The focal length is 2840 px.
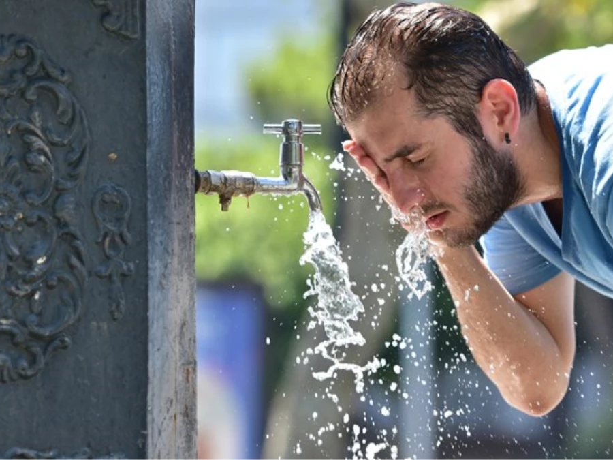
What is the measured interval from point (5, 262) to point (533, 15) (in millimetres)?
14038

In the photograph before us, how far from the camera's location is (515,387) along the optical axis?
6557 millimetres

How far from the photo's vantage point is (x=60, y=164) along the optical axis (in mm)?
4403

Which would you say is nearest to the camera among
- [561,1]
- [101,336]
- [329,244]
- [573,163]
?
[101,336]

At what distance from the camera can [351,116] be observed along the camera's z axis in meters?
5.33

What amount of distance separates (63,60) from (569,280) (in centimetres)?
247

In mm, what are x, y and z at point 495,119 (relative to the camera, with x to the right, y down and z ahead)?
(358, -209, 5379)

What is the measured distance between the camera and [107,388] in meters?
4.39

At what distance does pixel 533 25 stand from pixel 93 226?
1400 centimetres

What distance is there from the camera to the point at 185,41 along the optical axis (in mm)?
4674

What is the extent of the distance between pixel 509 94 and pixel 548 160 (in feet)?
0.68

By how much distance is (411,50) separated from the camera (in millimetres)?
5307

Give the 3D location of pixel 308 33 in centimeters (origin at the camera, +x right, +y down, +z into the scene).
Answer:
(2, -130, 1874)

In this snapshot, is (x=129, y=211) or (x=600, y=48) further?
(x=600, y=48)

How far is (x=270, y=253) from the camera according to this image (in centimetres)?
1744

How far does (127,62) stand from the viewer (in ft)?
14.6

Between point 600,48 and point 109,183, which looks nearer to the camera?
point 109,183

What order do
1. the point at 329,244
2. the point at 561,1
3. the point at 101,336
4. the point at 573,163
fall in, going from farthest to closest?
the point at 561,1
the point at 329,244
the point at 573,163
the point at 101,336

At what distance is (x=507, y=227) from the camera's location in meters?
6.49

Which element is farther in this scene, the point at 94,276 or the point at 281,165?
the point at 281,165

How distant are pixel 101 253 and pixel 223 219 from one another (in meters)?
13.7

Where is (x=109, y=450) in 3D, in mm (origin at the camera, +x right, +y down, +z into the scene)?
(-302, 339, 4383)

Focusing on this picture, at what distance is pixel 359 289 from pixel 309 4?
4077 millimetres
